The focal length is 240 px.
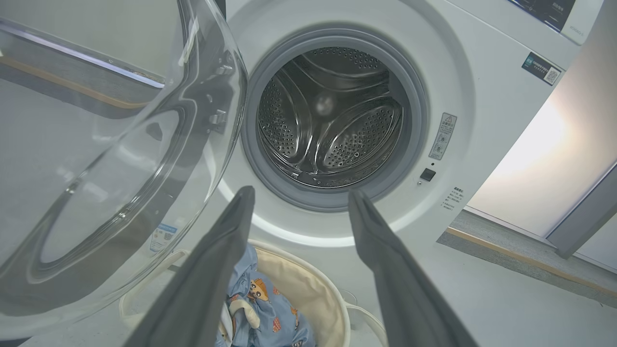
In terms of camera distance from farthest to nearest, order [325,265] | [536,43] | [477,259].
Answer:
[477,259], [325,265], [536,43]

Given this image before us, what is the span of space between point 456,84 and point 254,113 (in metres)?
0.335

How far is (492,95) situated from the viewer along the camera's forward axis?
1.196 feet

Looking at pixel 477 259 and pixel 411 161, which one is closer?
pixel 411 161

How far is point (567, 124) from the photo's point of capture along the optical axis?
1167 mm

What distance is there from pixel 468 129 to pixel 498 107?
0.053m

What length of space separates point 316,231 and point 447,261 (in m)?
0.928

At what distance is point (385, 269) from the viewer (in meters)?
0.073

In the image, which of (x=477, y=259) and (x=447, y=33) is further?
(x=477, y=259)

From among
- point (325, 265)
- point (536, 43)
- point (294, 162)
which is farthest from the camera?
point (294, 162)

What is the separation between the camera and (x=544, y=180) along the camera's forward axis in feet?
4.306

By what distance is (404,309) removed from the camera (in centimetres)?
6.1

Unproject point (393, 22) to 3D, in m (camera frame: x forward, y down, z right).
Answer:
(0.345, -0.215, 0.129)

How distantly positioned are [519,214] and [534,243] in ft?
0.746

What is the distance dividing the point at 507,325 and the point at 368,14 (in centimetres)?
120.4

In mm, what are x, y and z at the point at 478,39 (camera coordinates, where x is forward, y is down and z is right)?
(340, -190, 256)

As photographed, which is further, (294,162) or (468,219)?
(468,219)

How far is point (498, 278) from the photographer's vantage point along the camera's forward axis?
3.727ft

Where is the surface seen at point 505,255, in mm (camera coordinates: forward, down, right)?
(1225, 464, 1062)

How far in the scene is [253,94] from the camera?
1.302ft

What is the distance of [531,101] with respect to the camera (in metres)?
0.363

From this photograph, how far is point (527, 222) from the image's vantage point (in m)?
1.437

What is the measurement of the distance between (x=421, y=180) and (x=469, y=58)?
0.218 m
